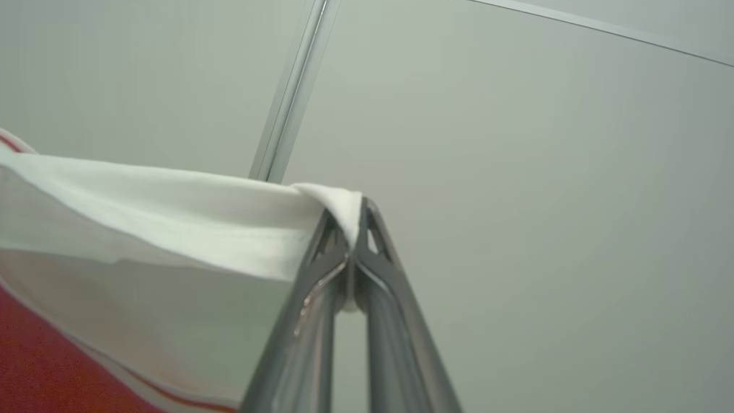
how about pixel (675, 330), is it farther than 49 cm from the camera Yes
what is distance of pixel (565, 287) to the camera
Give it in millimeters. 705 mm from the camera.
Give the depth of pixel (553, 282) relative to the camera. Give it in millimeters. That's 705 mm.
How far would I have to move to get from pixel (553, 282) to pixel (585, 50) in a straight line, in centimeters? That's roughly 46.9 cm.
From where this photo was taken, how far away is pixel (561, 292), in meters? 0.705 m, roughly.
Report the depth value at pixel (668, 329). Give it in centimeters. It's roughly 70.0 cm from the lens.
